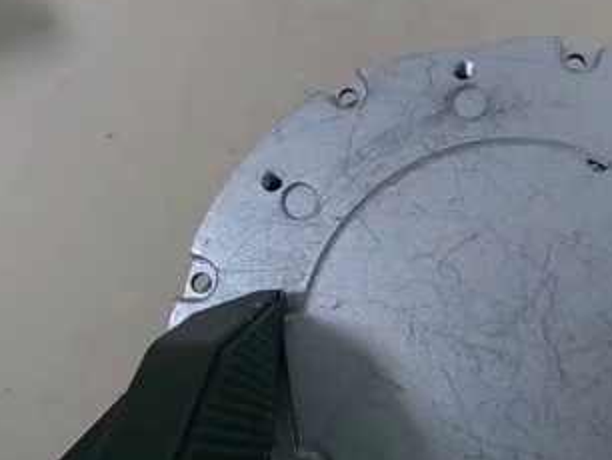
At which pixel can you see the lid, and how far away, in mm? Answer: (x=513, y=249), 95 mm
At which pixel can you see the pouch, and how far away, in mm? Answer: No pouch in view, so I can't say.
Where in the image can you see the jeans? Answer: I can't find the jeans in this picture.
